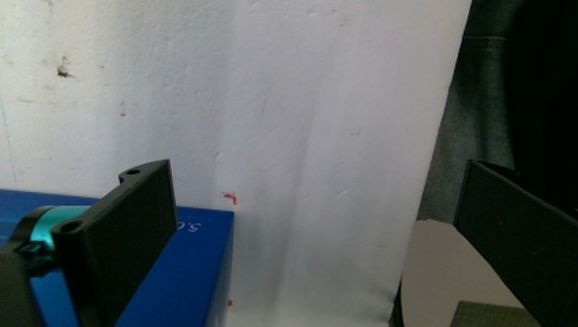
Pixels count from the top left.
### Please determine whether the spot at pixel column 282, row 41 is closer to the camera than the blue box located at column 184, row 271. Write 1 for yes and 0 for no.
0

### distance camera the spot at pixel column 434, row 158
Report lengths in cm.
30.7 cm

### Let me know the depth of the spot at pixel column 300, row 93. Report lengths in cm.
20.1 cm

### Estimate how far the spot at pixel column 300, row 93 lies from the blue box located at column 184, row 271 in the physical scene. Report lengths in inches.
5.1 in

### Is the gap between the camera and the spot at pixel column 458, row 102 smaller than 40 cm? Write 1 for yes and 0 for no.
1

